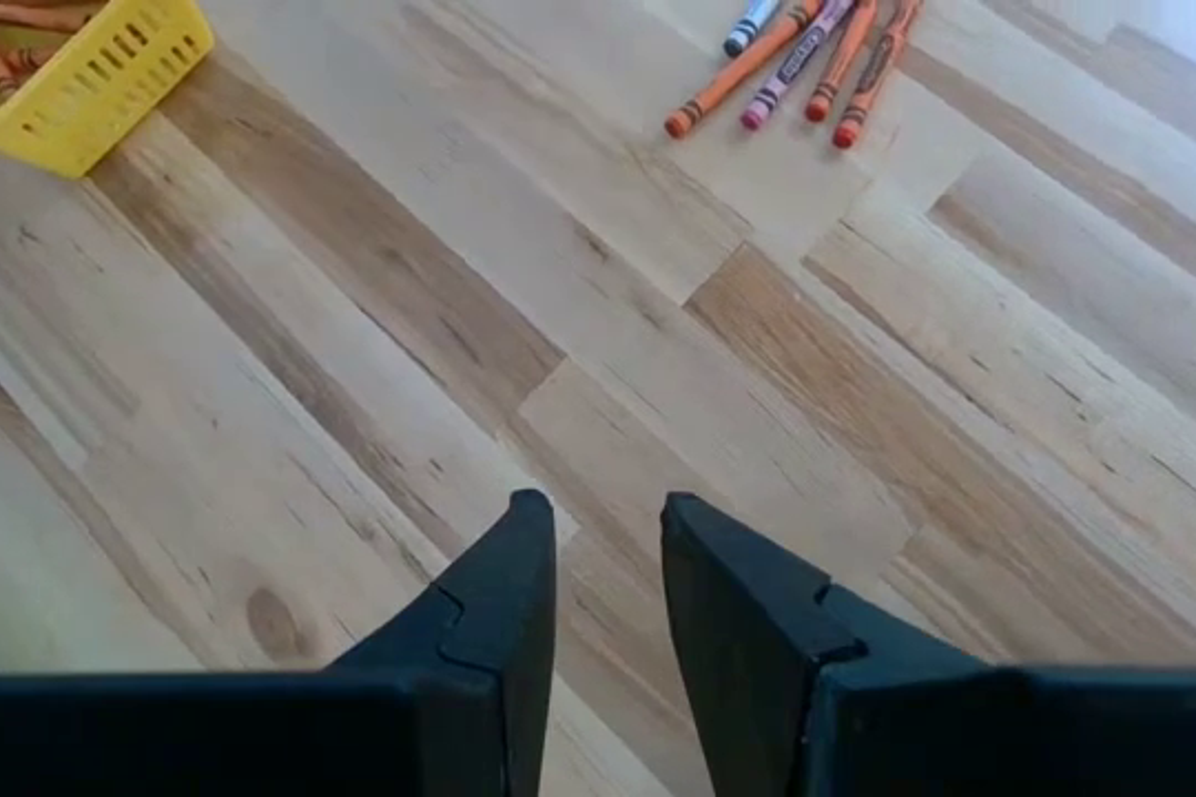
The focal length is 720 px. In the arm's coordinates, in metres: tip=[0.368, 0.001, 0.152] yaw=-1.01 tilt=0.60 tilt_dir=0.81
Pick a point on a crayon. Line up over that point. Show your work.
Crayon: pixel (780, 40)
Where the gripper would land: (650, 543)
Offset right in the picture ≈ 0.057 m
Offset up in the picture ≈ 0.202 m
Picture right, in the arm's axes = (cos(yaw), sin(yaw)) = (cos(-1.01), sin(-1.01)) = (0.532, -0.847)
Picture up, in the arm's axes = (-sin(yaw), cos(yaw)) = (0.847, 0.532)
Move = offset right × picture right + offset up × picture up = 0.057 × (0.532, -0.847) + 0.202 × (0.847, 0.532) = (0.201, 0.059) m
Target = tip + move = (0.368, 0.001) + (0.201, 0.059) = (0.569, 0.060) m
Length of the move = √(0.201² + 0.059²) = 0.209 m
Lined up to begin with (within 0.02 m)? 0.209 ≥ 0.02, so no
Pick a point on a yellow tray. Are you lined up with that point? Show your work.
Yellow tray: pixel (129, 56)
Where the gripper would land: (650, 543)
Offset right in the picture ≈ -0.208 m
Offset up in the picture ≈ 0.195 m
Picture right, in the arm's axes = (cos(yaw), sin(yaw)) = (cos(-1.01), sin(-1.01)) = (0.532, -0.847)
Picture up, in the arm's axes = (-sin(yaw), cos(yaw)) = (0.847, 0.532)
Move = offset right × picture right + offset up × picture up = -0.208 × (0.532, -0.847) + 0.195 × (0.847, 0.532) = (0.055, 0.280) m
Target = tip + move = (0.368, 0.001) + (0.055, 0.280) = (0.423, 0.281) m
Length of the move = √(0.055² + 0.280²) = 0.285 m
Lined up (within 0.02 m)? 0.285 ≥ 0.02, so no
